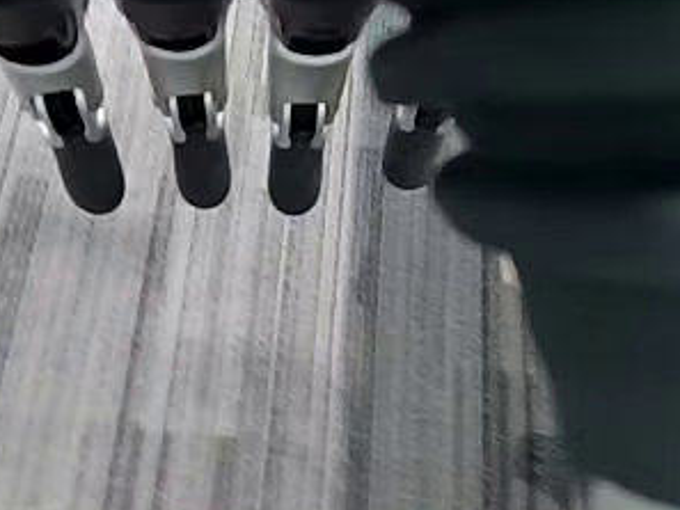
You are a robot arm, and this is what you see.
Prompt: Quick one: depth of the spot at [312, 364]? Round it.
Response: 63 cm

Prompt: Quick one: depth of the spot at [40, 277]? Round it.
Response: 60 cm

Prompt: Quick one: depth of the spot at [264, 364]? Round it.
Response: 62 cm

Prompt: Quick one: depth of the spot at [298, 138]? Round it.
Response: 17 cm

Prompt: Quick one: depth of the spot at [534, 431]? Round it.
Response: 67 cm

